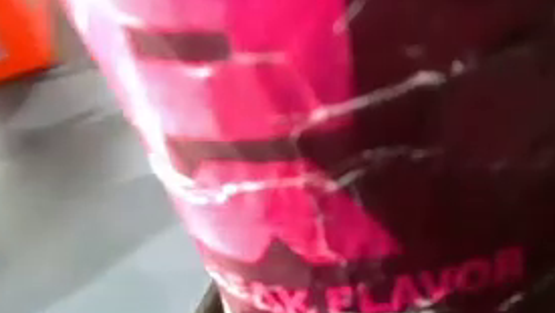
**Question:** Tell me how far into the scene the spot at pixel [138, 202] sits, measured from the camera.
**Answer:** 27.2 cm.

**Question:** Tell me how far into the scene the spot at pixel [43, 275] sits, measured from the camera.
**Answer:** 25.2 cm.

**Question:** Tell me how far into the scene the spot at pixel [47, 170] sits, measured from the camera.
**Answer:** 29.0 cm.

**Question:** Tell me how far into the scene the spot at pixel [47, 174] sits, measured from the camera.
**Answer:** 28.9 cm.

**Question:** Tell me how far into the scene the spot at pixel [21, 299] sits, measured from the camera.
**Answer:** 24.4 cm.

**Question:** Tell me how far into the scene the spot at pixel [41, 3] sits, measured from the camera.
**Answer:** 33.7 cm.

